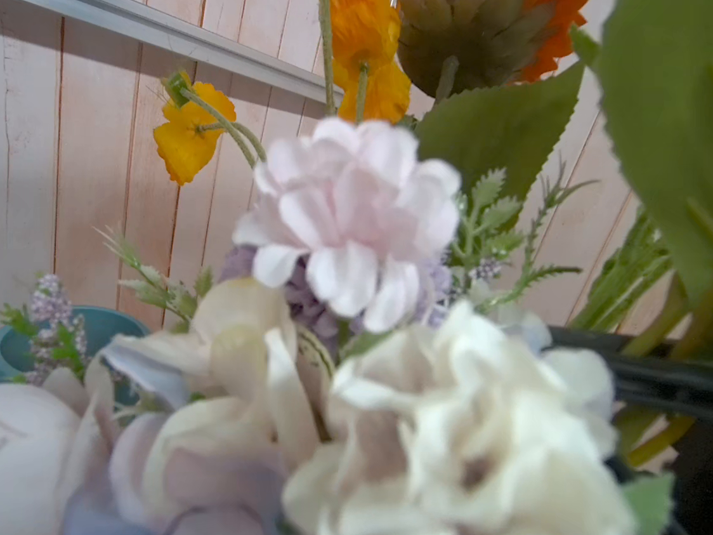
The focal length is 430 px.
depth of the point at (167, 59)
[inches] A rough figure will do.
18
What's the range from the camera to the point at (48, 97)? [inches] A rough figure will do.
15
Looking at this photo, what's the depth of the point at (53, 33)? [inches] A rough figure will do.
15
